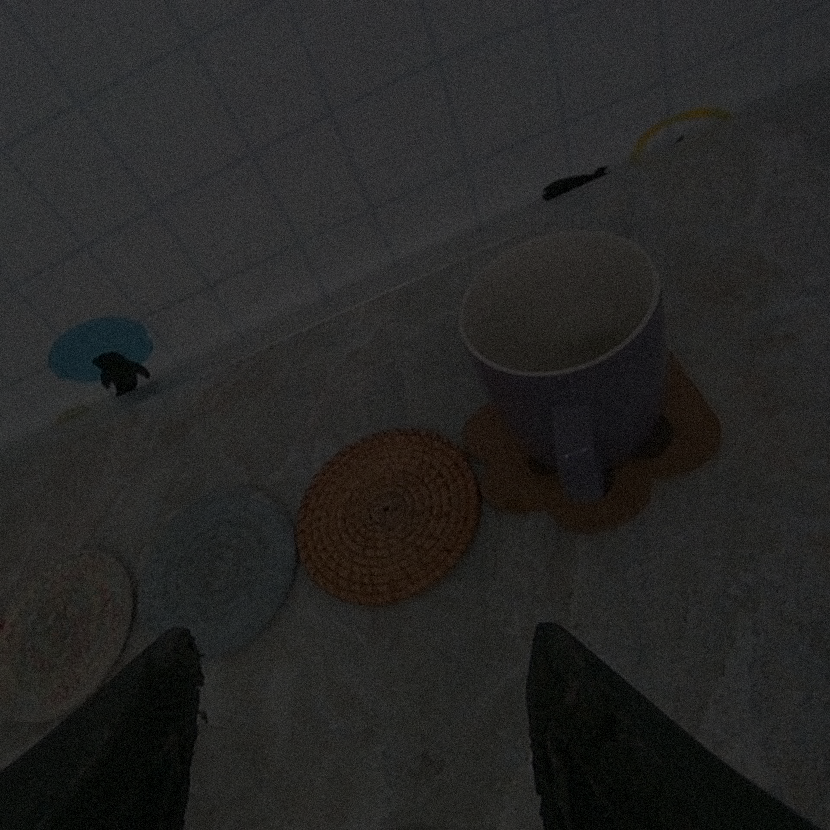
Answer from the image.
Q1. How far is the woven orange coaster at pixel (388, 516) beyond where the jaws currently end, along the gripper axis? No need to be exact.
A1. 239mm.

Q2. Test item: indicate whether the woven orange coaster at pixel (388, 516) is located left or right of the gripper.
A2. Right.

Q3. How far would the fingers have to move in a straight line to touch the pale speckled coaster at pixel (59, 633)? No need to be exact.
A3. 380mm.

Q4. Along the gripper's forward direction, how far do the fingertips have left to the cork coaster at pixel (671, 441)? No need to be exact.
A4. 221mm.

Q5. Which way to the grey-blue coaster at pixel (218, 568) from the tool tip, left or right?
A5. Left.

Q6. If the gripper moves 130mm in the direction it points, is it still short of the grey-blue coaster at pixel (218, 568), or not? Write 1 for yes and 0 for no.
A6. 1

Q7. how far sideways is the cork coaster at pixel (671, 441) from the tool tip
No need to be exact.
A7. Right by 152mm.

